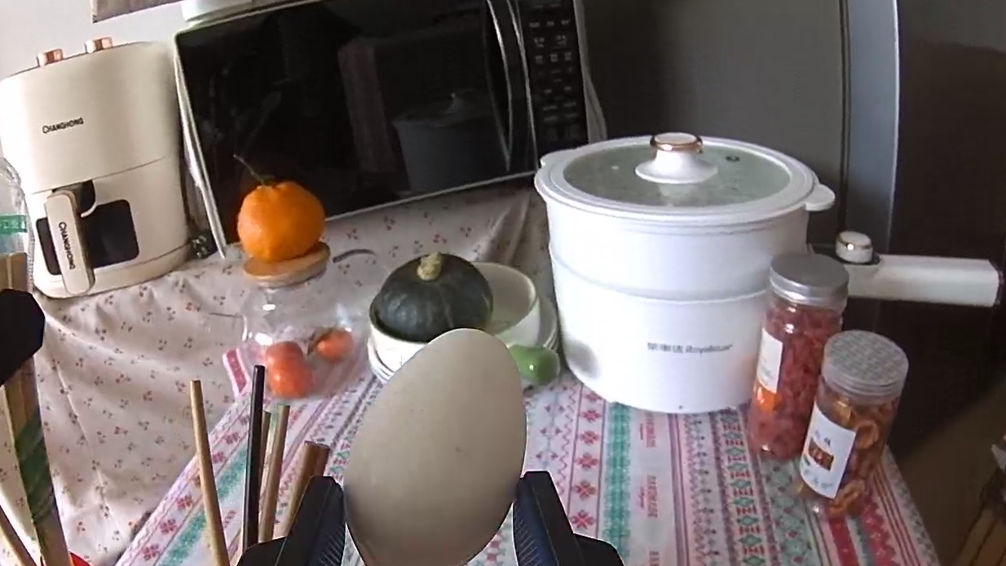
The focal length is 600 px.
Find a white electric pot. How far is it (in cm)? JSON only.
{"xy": [670, 229], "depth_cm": 38.0}
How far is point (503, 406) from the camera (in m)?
0.118
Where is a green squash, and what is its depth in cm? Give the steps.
Pixel: (434, 296)
Edges: (371, 311), (487, 283)
Apparent size = √((487 - 371)² + (311 - 283)²) = 119 px
True size ≈ 10.6 cm
Depth = focal length · true size / apparent size = 600 · 10.6 / 119 = 53.4 cm
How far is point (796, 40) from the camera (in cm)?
53.0
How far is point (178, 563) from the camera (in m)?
0.403
